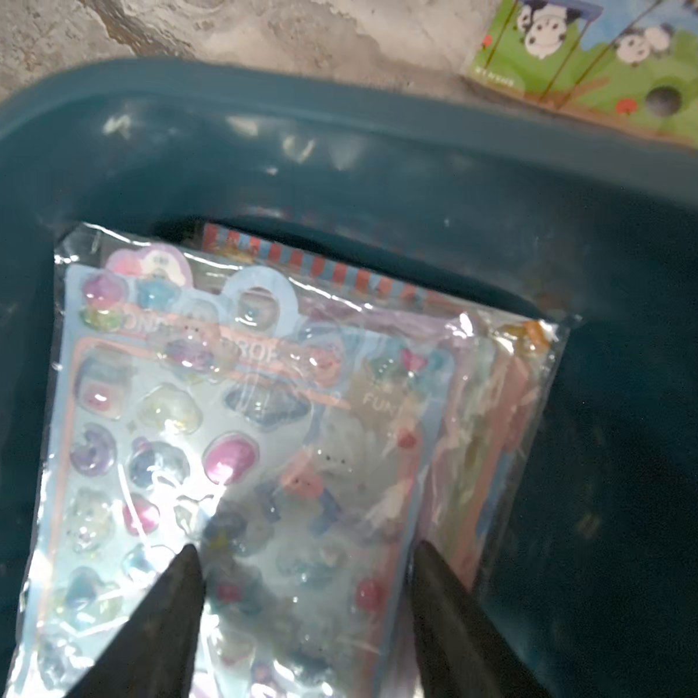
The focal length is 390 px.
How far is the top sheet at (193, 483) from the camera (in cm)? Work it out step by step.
True size ~ 9.0 cm
Edges: (46, 464), (418, 514)
Size in pixels = sqrt((418 - 46)**2 + (514 - 464)**2) = 375 px
Distance = focal length * true size / size in pixels = 390 * 9.0 / 375 = 9.4 cm
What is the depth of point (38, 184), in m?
0.077
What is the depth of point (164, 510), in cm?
9.4
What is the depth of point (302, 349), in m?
0.087
